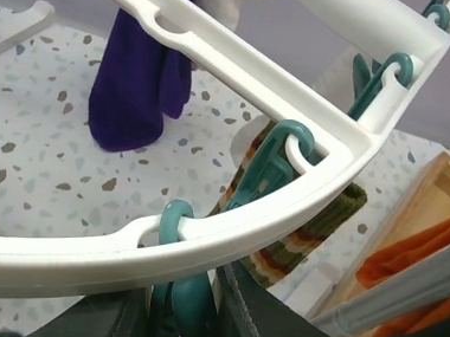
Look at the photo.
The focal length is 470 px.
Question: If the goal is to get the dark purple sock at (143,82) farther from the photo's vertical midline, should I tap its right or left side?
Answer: right

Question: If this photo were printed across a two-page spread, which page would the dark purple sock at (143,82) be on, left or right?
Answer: left

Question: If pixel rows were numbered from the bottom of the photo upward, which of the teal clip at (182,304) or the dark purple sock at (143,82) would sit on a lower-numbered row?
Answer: the teal clip

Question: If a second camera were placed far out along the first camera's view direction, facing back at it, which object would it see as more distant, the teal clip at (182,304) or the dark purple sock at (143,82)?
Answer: the teal clip

